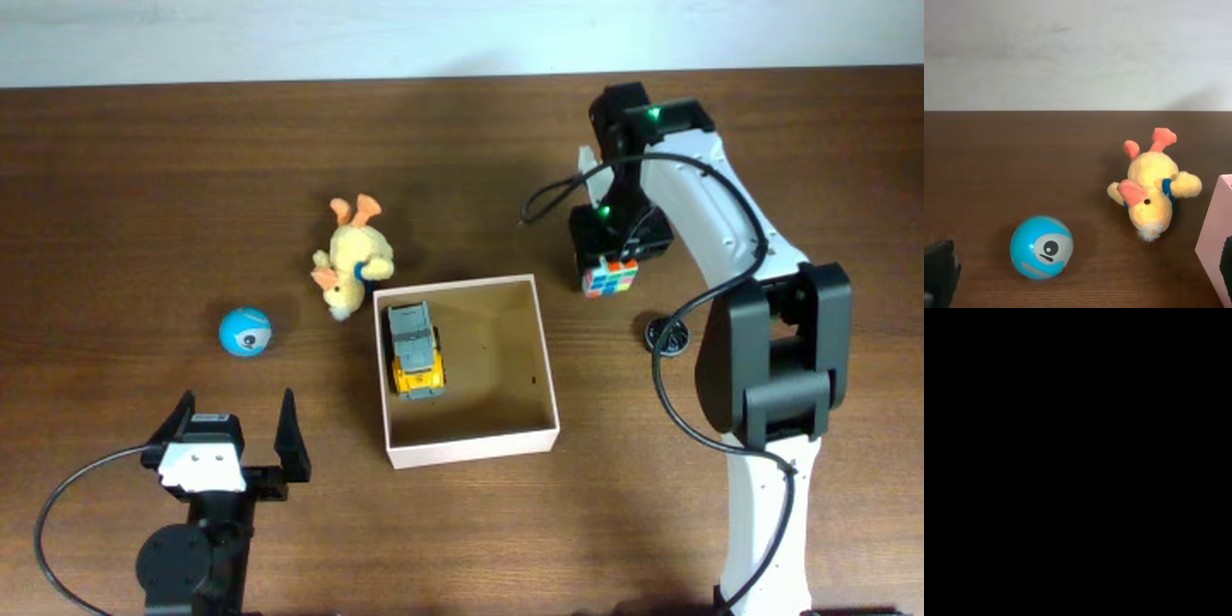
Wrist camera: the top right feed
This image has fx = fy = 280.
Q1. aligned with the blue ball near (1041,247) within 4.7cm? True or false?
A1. False.

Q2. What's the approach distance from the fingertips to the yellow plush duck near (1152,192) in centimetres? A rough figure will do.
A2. 19

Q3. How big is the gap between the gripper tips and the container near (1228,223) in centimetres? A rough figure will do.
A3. 18

